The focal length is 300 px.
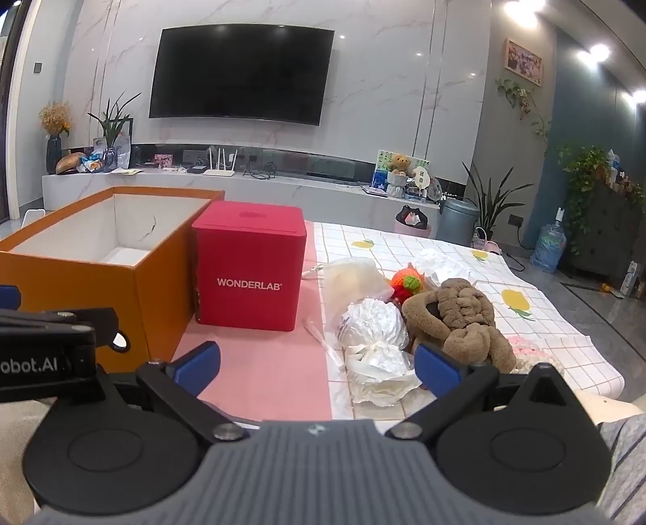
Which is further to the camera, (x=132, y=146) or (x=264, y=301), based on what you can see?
(x=132, y=146)

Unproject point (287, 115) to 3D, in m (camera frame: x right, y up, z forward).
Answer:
(-0.197, 0.987, 1.723)

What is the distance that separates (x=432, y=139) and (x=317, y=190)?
3.066 feet

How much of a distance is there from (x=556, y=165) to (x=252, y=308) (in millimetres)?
2818

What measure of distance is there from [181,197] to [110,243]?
156mm

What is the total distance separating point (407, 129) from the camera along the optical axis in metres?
1.859

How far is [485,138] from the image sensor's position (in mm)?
1878

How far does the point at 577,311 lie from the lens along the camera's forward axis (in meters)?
1.463

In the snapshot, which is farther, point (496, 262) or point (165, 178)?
point (165, 178)

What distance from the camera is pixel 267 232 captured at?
28.3 cm

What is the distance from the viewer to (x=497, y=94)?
1718mm

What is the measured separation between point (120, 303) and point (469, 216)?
5.960 feet

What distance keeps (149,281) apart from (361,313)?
8.50 inches

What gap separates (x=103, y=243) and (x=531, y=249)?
9.682 ft

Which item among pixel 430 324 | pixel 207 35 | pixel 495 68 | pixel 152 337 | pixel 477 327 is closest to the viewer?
pixel 152 337

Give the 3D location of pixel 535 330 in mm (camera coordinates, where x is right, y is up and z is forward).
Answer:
(360, -96, 401)

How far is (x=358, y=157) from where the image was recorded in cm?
194.9

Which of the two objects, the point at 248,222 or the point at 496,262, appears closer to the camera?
the point at 248,222

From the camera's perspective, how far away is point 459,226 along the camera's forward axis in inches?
65.75

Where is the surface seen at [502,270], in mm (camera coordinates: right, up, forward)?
(443, 4, 632)

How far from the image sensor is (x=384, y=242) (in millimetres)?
659

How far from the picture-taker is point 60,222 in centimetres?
28.8

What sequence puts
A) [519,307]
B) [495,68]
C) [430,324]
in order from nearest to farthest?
1. [430,324]
2. [519,307]
3. [495,68]
